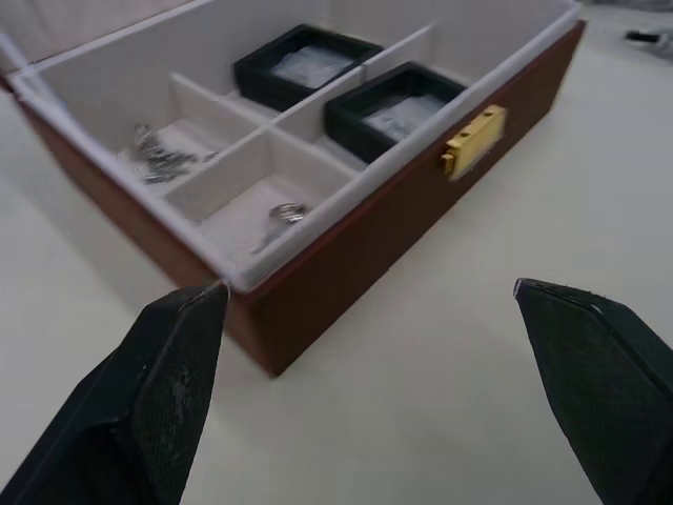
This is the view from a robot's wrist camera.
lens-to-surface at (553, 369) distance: 0.083 meters
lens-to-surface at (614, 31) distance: 0.303 meters
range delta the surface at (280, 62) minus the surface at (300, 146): 0.078 meters
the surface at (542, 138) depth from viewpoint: 0.228 meters
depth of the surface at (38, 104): 0.167 meters
